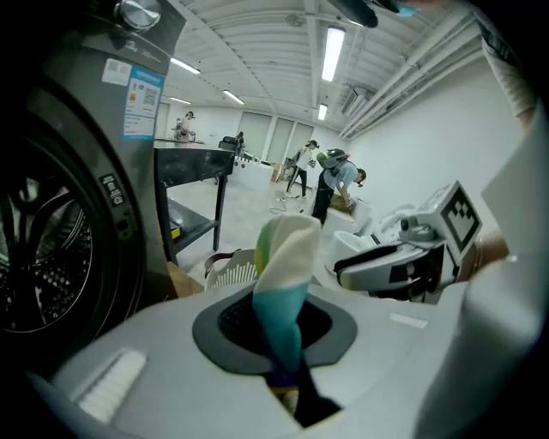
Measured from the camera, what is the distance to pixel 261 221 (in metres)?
1.857

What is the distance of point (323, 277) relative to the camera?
4.180 feet

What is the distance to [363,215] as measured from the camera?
1707 millimetres

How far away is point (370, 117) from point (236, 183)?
367.2 cm

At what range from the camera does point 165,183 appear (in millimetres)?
391

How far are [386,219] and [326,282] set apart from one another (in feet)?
3.143

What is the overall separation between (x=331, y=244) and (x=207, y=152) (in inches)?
54.43

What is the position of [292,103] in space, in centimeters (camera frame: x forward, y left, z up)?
(323.2, -63.4, 359.4)

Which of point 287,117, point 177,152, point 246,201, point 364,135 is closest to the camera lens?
point 177,152

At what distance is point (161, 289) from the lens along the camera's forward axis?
0.288m

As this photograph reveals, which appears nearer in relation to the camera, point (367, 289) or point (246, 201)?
point (367, 289)

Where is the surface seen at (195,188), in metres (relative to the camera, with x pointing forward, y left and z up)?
(2.235, 1.465, 0.573)

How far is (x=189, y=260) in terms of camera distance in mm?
926

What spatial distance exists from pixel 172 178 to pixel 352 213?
233.9cm

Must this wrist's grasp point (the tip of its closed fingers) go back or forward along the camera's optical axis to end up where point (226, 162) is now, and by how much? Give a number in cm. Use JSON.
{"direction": "forward", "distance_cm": 59.0}

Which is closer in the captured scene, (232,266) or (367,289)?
(367,289)

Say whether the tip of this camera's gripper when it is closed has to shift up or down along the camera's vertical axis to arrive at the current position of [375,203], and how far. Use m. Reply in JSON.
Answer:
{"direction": "up", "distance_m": 0.287}

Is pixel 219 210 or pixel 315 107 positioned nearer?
pixel 219 210

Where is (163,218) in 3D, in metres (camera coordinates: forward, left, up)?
(0.453, 0.457, -0.001)

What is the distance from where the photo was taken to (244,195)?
2.546 meters

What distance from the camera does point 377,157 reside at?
1.995 meters

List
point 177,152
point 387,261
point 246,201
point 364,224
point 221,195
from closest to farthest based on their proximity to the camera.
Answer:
point 387,261 → point 177,152 → point 221,195 → point 364,224 → point 246,201

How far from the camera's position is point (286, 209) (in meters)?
2.538

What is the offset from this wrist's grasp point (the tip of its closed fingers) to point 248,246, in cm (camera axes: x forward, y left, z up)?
(122.0, 25.5, -24.6)

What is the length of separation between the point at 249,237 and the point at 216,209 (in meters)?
0.648

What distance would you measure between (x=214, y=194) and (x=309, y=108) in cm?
386.3

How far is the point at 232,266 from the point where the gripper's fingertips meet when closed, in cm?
35.0
